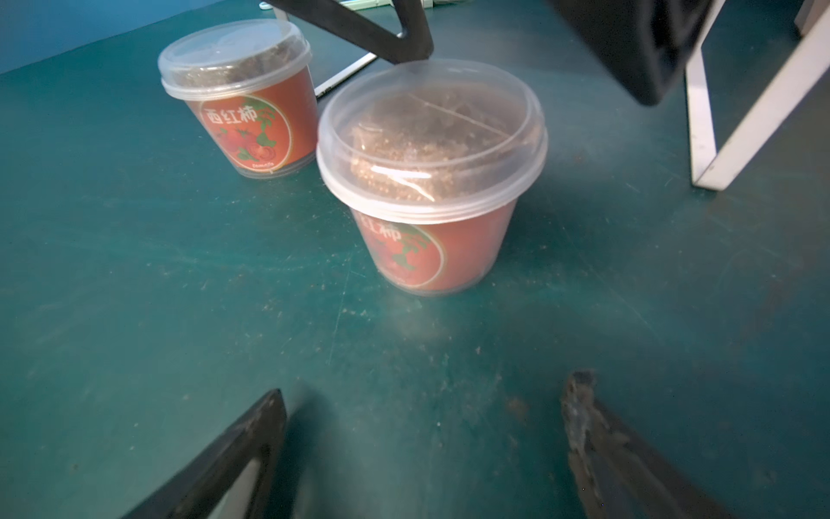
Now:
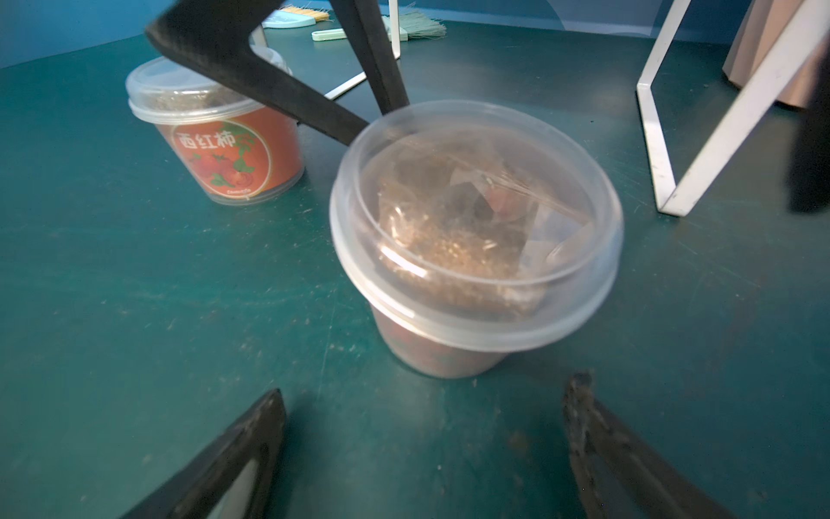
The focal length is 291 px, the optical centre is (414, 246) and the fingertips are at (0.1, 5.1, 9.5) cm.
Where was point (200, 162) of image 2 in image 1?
[227, 137]
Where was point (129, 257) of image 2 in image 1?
[168, 225]
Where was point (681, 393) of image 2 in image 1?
[694, 372]
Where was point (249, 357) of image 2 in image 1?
[270, 317]
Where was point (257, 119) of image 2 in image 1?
[277, 93]
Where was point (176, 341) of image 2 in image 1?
[208, 300]
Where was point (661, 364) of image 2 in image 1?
[675, 342]
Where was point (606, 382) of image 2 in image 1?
[613, 356]
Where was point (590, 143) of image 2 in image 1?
[623, 111]
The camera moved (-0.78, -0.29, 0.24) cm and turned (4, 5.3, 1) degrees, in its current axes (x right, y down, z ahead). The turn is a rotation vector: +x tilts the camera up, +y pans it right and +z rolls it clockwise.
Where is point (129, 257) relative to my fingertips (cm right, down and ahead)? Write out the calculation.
Match in image 1: (168, 225)
Lens distortion: small, but non-square pixels can throw off triangulation
Depth: about 15.9 cm
Right of the camera = (x - centre x) * depth / focal length = (129 - 414) * 15.9 / 291 = -15.6 cm
Down from the camera = (y - centre y) * depth / focal length = (257 - 246) * 15.9 / 291 = 0.6 cm
Offset = (right, down, depth) - fingertips = (-15.6, 0.6, 15.9) - (0.1, 5.1, 9.5) = (-15.7, -4.5, 6.4) cm
Between the fingers? no
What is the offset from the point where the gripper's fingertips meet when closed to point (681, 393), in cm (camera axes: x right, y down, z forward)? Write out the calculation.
Match in image 1: (694, 372)
Lens distortion: small
With the camera's turn undone = (694, 372) rotated by (-4, -5.3, -1) degrees = (656, 381)
Parallax in x = 656 - 681 = -25 px
Pixels from centre = 656 - 414 = 242 px
Depth = (focal length * move right - pixels from centre * move ahead) / parallax = (291 * (-0.78) - 242 * 0.24) / (-25) = (-226.98 - 58.08) / (-25) = -285.06 / (-25) = 11.4 cm
Right of the camera: about 10.5 cm
Down from the camera: about 5.4 cm
Offset = (right, down, depth) - fingertips = (10.5, 5.4, 11.4) - (0.1, 5.1, 9.5) = (10.4, 0.3, 1.9) cm
Between the fingers? no
